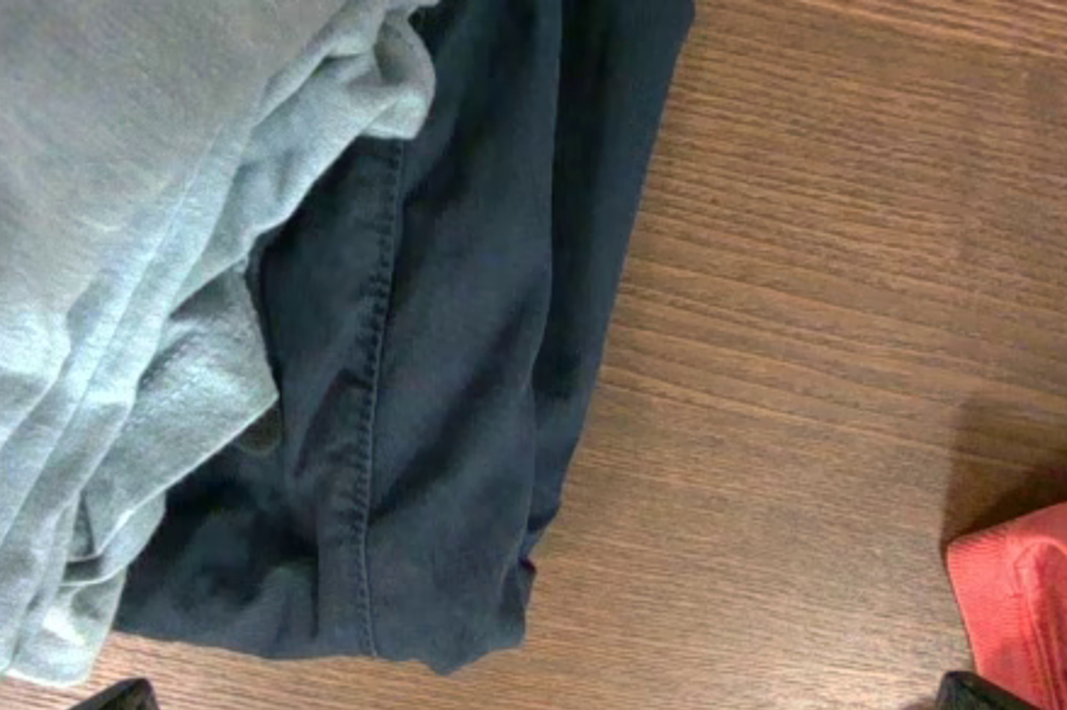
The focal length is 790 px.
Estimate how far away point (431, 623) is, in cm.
18.6
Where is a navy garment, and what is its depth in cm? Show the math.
Location: (343, 543)
Opposite edges: (257, 274), (597, 370)
Span in the image = √((597 − 257)² + (370 − 274)²) = 353 px
True span ≈ 8.2 cm
Depth = focal length × true span ÷ span in the image = 790 × 8.2 ÷ 353 = 18.4 cm
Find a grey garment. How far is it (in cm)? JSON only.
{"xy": [47, 156], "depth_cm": 11.9}
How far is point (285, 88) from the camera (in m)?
0.13
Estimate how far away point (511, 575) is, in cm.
19.5
